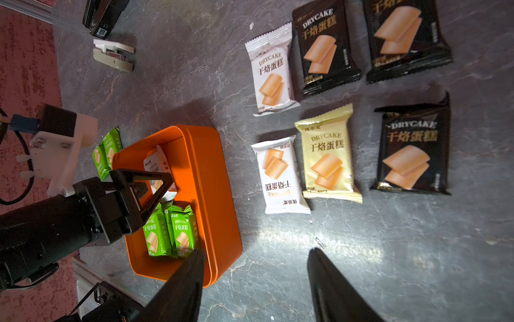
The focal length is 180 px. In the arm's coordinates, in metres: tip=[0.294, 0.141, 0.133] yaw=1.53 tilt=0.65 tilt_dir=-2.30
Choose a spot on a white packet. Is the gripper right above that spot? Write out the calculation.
White packet: at (284, 199)
Where the gripper would land: (311, 199)
Gap right in the picture ≈ -0.026 m
Gap up in the picture ≈ 0.000 m
Picture right, in the arm's axes = (cos(yaw), sin(yaw)) = (cos(1.53), sin(1.53)) = (0.041, 0.999)
Picture up, in the arm's axes = (-sin(yaw), cos(yaw)) = (-0.999, 0.041)
Move = gap right × picture right + gap up × picture up = -0.026 × (0.041, 0.999) + 0.000 × (-0.999, 0.041) = (-0.001, -0.026) m
Target = tip + move = (0.294, 0.141) + (-0.001, -0.026) = (0.293, 0.115) m
Length of the move = √((-0.001)² + (-0.026)²) = 0.026 m
Lined up (within 0.02 m)? 0.026 ≥ 0.02, so no
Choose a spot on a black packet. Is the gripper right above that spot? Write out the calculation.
Black packet: at (320, 17)
Where the gripper would land: (311, 199)
Gap right in the picture ≈ 0.008 m
Gap up in the picture ≈ 0.169 m
Picture right, in the arm's axes = (cos(yaw), sin(yaw)) = (cos(1.53), sin(1.53)) = (0.041, 0.999)
Picture up, in the arm's axes = (-sin(yaw), cos(yaw)) = (-0.999, 0.041)
Move = gap right × picture right + gap up × picture up = 0.008 × (0.041, 0.999) + 0.169 × (-0.999, 0.041) = (-0.169, 0.015) m
Target = tip + move = (0.294, 0.141) + (-0.169, 0.015) = (0.125, 0.156) m
Length of the move = √((-0.169)² + 0.015²) = 0.170 m
Lined up (within 0.02 m)? 0.170 ≥ 0.02, so no
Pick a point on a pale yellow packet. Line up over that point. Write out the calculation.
Pale yellow packet: at (324, 130)
Where the gripper would land: (311, 199)
Gap right in the picture ≈ 0.014 m
Gap up in the picture ≈ 0.071 m
Picture right, in the arm's axes = (cos(yaw), sin(yaw)) = (cos(1.53), sin(1.53)) = (0.041, 0.999)
Picture up, in the arm's axes = (-sin(yaw), cos(yaw)) = (-0.999, 0.041)
Move = gap right × picture right + gap up × picture up = 0.014 × (0.041, 0.999) + 0.071 × (-0.999, 0.041) = (-0.070, 0.017) m
Target = tip + move = (0.294, 0.141) + (-0.070, 0.017) = (0.224, 0.158) m
Length of the move = √((-0.070)² + 0.017²) = 0.072 m
Lined up before moving (within 0.02 m)? 0.072 ≥ 0.02, so no
